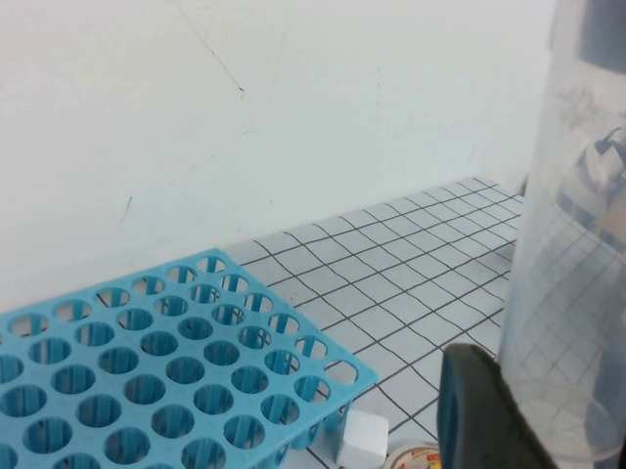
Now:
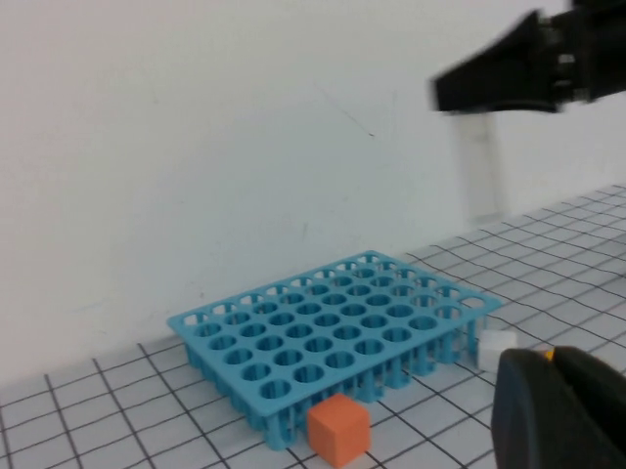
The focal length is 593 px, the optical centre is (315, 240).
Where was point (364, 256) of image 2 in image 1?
[205, 258]
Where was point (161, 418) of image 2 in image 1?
out of view
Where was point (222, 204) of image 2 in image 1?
[0, 171]
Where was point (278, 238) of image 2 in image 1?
[86, 222]
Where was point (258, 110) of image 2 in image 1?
[80, 37]
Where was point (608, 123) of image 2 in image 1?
[490, 116]
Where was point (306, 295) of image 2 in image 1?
[118, 329]
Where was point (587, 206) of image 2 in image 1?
[449, 203]
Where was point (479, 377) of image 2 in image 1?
out of view
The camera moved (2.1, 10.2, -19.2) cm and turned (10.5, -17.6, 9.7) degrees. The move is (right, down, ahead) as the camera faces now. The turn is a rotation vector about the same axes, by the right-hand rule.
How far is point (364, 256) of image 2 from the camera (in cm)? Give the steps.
Same point in image 1: (205, 258)
Lens distortion: small
Corrected for the turn = (205, 258) rotated by (-10.5, 17.6, -9.7) degrees = (402, 371)
Disparity in y = 371 - 256 = 115 px
Pixels from centre = 371 - 240 = 131 px
Depth = (focal length * move down - pixels from centre * move ahead) / disparity = (593 * 10.2 - 131 * (-19.2)) / 115 = (6048.6 - (-2515.2)) / 115 = 8563.8 / 115 = 74.5 cm
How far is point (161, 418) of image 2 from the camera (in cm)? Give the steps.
Same point in image 1: out of view, so can't triangulate
Depth ~ 52.7 cm
